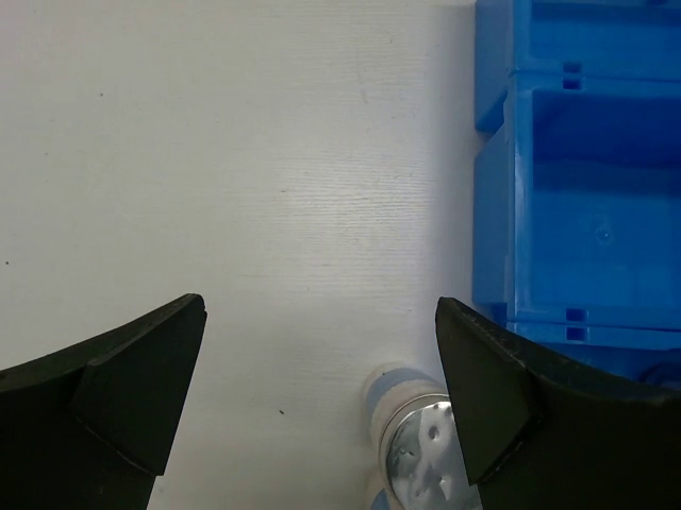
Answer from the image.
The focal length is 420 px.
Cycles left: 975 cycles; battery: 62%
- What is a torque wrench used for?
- Tightening bolts to a set torque
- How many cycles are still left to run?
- There are 975 cycles left to run.
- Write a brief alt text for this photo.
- Open gripper above a pale surface with blue bins
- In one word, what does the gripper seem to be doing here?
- Reaching
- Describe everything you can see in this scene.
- Two dark gripper fingers reach in from the lower left and lower right over a pale, lightly grained surface. Bright blue plastic bins line the right side, and a round object with a dented silver top is partly hidden by the right finger. A few small dark specks are scattered on the surface.
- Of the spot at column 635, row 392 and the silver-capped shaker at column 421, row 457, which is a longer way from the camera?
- the silver-capped shaker at column 421, row 457
